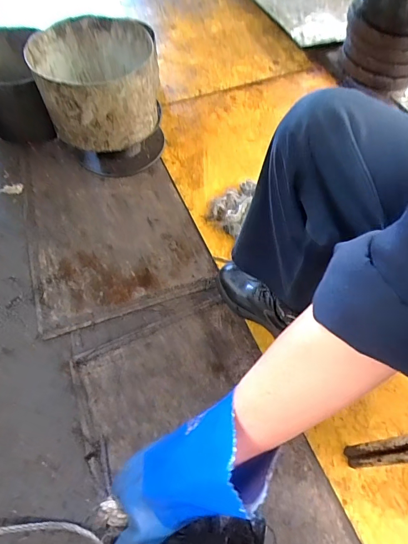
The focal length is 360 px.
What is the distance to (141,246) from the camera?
0.889m

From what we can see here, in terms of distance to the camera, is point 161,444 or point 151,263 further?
point 151,263

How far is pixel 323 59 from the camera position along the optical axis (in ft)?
4.000

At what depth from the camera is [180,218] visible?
943 millimetres

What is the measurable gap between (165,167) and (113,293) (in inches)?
16.27

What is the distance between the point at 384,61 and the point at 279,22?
0.558 metres

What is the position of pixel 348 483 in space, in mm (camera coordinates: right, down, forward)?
(255, 374, 642)

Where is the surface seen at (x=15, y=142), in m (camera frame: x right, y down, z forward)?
(-0.559, -0.386, 1.078)

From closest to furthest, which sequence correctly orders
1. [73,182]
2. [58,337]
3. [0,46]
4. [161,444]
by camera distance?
[161,444]
[58,337]
[73,182]
[0,46]

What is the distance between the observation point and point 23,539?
0.591m

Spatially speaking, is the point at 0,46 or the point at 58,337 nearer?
the point at 58,337

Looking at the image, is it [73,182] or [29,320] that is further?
[73,182]

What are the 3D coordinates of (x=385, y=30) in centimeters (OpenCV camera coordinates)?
(49.4, -65.7, 98.7)

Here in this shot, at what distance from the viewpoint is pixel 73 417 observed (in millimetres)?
687

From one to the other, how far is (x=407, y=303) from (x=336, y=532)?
573 millimetres

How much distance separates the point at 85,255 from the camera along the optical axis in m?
0.873

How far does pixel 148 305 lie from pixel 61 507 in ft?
1.300

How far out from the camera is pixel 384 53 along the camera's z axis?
1.024 m

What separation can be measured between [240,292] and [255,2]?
1438 millimetres

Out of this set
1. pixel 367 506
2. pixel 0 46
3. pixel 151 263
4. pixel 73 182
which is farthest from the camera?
pixel 0 46

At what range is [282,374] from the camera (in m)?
0.281

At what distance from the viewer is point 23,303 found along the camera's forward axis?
0.808 meters

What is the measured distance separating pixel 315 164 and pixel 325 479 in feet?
1.819
